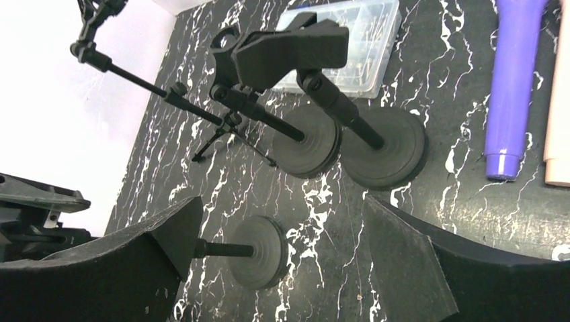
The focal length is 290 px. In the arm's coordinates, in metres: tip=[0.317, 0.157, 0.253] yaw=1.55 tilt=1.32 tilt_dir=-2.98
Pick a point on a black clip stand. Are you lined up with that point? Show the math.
Black clip stand: pixel (93, 13)
Spot straight below the gripper: (405, 243)
Error right in the picture ≈ -0.228 m
Error up in the picture ≈ 0.248 m
Picture right, in the arm's axes = (cos(yaw), sin(yaw)) = (cos(1.55), sin(1.55)) = (0.021, 1.000)
Picture up, in the arm's axes = (-sin(yaw), cos(yaw)) = (-1.000, 0.021)
Move = error right × picture right + error up × picture up = -0.228 × (0.021, 1.000) + 0.248 × (-1.000, 0.021) = (-0.253, -0.223) m
New position = tip + move = (0.317, 0.157) + (-0.253, -0.223) = (0.064, -0.066) m
Distance to move = √((-0.253)² + (-0.223)²) = 0.337 m
Lined up (within 0.02 m)? 0.337 ≥ 0.02, so no
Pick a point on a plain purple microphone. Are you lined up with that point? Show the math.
Plain purple microphone: pixel (525, 37)
Spot straight below the gripper: (405, 243)
Error right in the picture ≈ 0.156 m
Error up in the picture ≈ 0.182 m
Picture right, in the arm's axes = (cos(yaw), sin(yaw)) = (cos(1.55), sin(1.55)) = (0.021, 1.000)
Picture up, in the arm's axes = (-sin(yaw), cos(yaw)) = (-1.000, 0.021)
Move = error right × picture right + error up × picture up = 0.156 × (0.021, 1.000) + 0.182 × (-1.000, 0.021) = (-0.179, 0.160) m
New position = tip + move = (0.317, 0.157) + (-0.179, 0.160) = (0.138, 0.317) m
Distance to move = √((-0.179)² + 0.160²) = 0.240 m
Lined up (within 0.02 m)? 0.240 ≥ 0.02, so no
